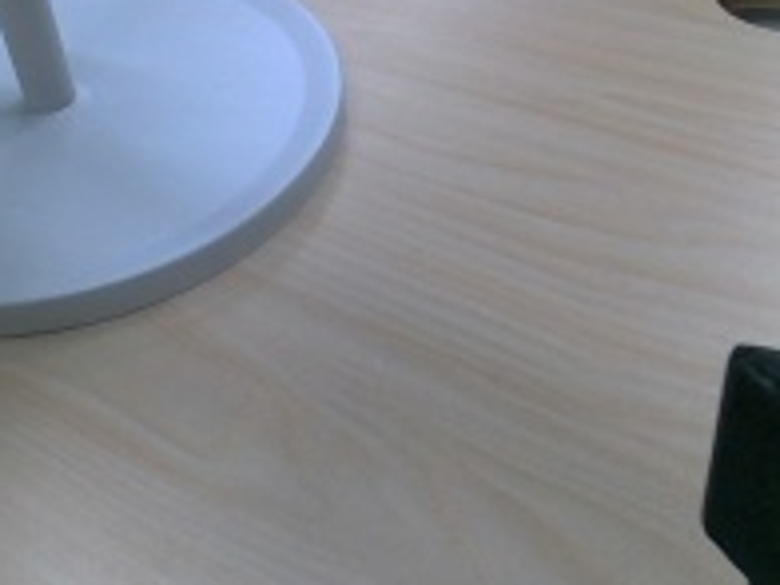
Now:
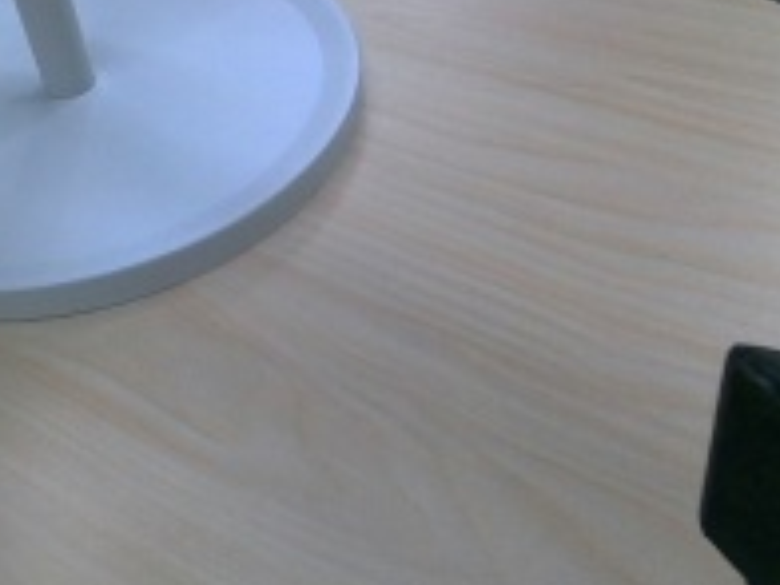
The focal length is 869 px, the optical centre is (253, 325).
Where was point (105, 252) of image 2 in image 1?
[88, 268]
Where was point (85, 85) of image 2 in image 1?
[65, 100]
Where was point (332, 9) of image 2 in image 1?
[312, 26]
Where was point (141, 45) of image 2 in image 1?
[121, 60]
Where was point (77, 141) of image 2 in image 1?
[58, 155]
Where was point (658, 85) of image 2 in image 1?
[635, 104]
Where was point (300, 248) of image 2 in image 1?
[284, 264]
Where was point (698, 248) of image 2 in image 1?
[677, 265]
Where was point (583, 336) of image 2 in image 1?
[566, 352]
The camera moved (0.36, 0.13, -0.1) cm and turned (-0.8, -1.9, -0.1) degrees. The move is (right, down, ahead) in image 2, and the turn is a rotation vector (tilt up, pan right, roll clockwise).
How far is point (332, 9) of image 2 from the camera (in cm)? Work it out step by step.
In image 1: (312, 26)
Lens distortion: small
Corrected for the turn = (312, 26) rotated by (0.8, 1.9, 0.1) degrees = (342, 12)
Disparity in x = 342 - 332 = 10 px
Pixels from centre = 342 - 253 = 89 px
Depth = (focal length × move right - pixels from centre × move ahead) / disparity = (869 × 0.36 - 89 × (-0.1)) / 10 = (312.84 - (-8.9)) / 10 = 321.74 / 10 = 32.2 cm
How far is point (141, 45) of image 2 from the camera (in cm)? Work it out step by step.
In image 1: (121, 60)
Lens distortion: small
Corrected for the turn = (121, 60) rotated by (0.8, 1.9, 0.1) degrees = (150, 48)
Disparity in x = 150 - 141 = 9 px, too small to triangulate
Depth by eye ≈ 32.5 cm
